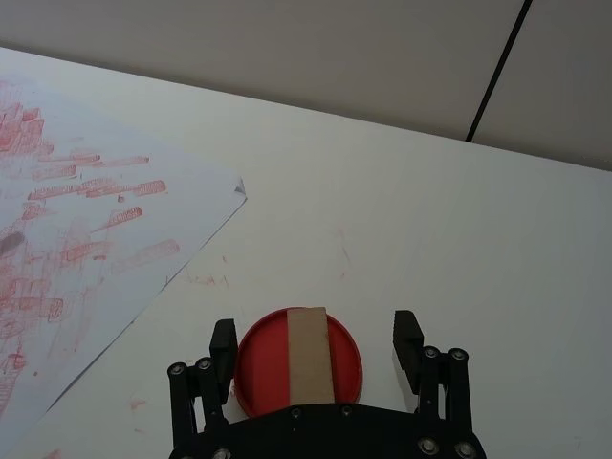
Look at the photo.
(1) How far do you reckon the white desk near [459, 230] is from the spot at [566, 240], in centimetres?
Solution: 6.6cm
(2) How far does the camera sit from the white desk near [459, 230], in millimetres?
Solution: 244mm
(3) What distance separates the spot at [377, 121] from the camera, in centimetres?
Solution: 31.9cm
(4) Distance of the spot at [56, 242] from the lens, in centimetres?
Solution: 25.0cm
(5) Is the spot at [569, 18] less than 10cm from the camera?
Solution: No
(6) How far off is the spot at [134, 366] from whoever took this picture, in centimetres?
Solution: 20.2cm
